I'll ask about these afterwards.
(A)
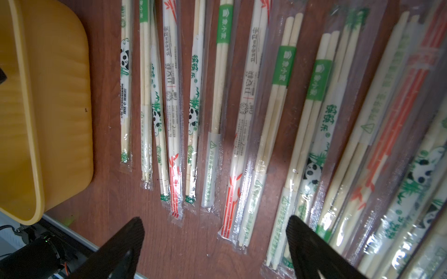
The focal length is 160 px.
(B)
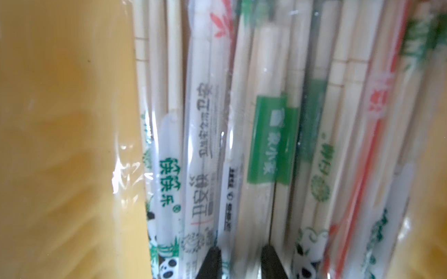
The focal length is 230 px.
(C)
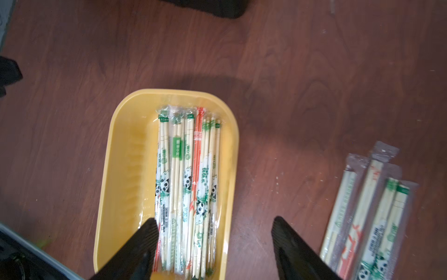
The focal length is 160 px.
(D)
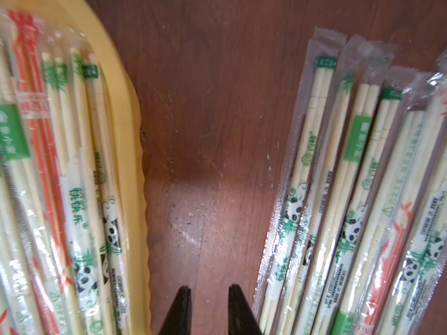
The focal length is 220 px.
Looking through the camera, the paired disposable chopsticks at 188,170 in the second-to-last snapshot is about 218 mm away.
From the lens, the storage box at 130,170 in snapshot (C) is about 233 mm away.
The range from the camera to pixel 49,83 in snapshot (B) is 77 mm.
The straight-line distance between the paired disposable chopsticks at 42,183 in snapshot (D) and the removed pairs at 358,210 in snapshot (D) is 197 mm.
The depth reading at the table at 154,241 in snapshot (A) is 205 mm.
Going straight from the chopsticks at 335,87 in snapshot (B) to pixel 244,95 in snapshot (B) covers 28 mm.
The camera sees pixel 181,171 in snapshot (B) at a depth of 83 mm.
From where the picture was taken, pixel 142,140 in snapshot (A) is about 177 mm away.
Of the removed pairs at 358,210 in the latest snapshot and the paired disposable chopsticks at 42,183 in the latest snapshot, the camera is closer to the paired disposable chopsticks.
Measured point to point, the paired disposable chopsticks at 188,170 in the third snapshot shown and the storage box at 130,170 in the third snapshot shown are 90 mm apart.
